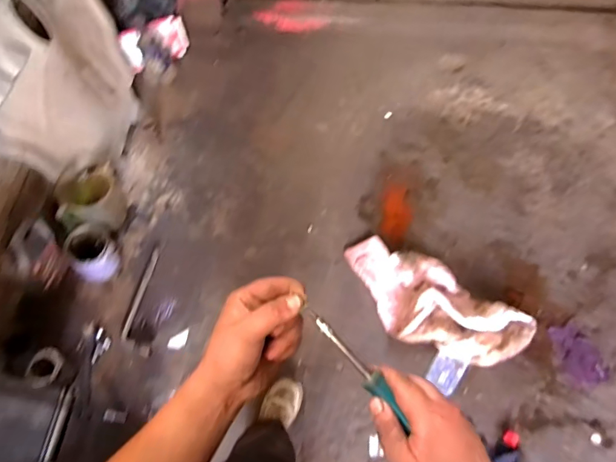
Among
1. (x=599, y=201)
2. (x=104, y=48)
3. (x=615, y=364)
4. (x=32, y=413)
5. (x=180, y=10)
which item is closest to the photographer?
(x=32, y=413)

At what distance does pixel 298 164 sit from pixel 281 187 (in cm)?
14.5

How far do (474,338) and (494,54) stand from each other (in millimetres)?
1450

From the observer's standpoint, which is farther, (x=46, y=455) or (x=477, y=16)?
(x=477, y=16)

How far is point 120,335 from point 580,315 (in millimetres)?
1648

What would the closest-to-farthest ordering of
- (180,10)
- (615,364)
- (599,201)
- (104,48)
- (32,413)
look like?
(32,413) < (615,364) < (599,201) < (104,48) < (180,10)

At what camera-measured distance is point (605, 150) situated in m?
1.94

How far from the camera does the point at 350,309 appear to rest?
5.578 feet

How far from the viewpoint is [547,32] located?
7.500 feet

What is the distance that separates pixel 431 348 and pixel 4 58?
5.532 feet

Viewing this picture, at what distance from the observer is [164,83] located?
2.14 metres

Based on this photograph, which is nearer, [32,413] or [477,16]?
[32,413]

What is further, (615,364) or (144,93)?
(144,93)

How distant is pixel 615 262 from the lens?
5.489 ft

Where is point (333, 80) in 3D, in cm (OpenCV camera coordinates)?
(12.1, -72.7, 218.2)

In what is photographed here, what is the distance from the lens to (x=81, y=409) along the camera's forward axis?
4.830 feet

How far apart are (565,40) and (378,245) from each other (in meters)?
1.55

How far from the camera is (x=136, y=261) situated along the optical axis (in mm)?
1744

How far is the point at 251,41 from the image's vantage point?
90.89 inches

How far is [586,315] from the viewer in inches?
64.29

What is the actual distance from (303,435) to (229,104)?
1461mm

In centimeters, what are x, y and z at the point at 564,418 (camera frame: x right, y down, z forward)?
(83.3, 60.8, 147.0)

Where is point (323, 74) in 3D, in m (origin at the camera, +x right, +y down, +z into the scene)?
(0.075, -0.761, 2.206)
